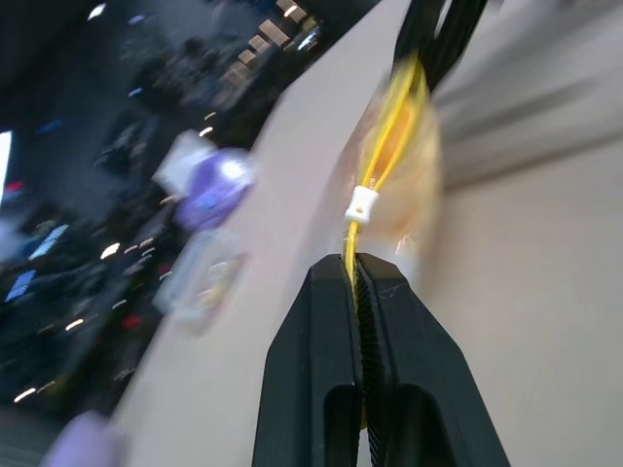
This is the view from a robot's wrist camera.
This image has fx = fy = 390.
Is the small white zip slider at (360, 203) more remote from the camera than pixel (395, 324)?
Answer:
yep
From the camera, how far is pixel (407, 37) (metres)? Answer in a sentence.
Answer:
Pixel (407, 37) has a depth from the camera of 0.150m.
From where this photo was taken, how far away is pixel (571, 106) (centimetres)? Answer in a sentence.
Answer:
Looking through the camera, pixel (571, 106) is about 17.3cm away.
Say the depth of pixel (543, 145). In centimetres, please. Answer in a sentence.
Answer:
In this image, the depth of pixel (543, 145) is roughly 17.4cm.
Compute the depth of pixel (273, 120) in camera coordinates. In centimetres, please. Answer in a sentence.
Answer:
From where the picture was taken, pixel (273, 120) is about 71.3cm away.
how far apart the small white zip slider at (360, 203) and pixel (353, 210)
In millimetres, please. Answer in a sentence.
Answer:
As the crow flies, the small white zip slider at (360, 203) to pixel (353, 210) is 3mm.
